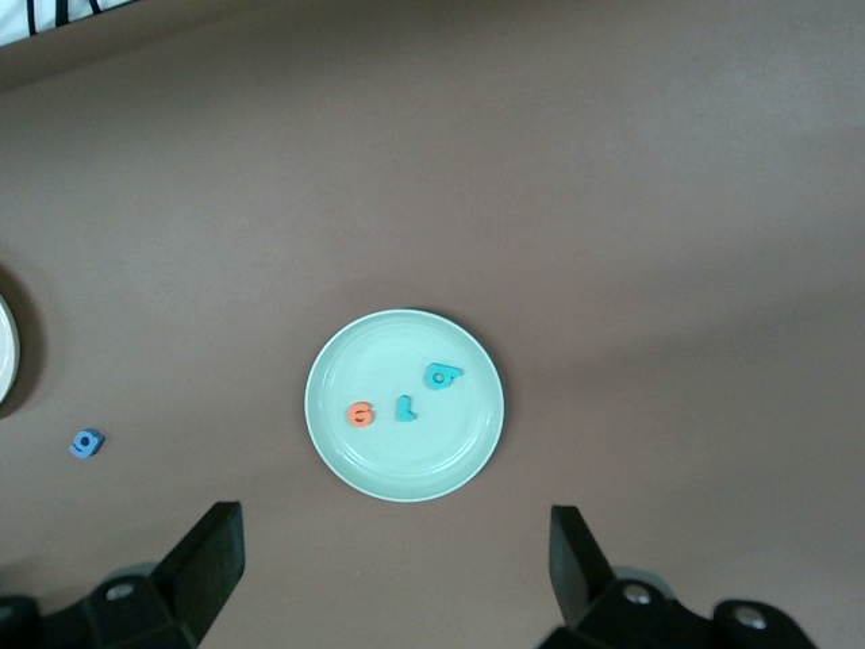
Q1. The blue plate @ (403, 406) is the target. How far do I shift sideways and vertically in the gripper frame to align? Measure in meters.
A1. 0.019m to the left, 0.065m down

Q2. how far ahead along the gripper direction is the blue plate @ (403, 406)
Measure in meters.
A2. 0.368m

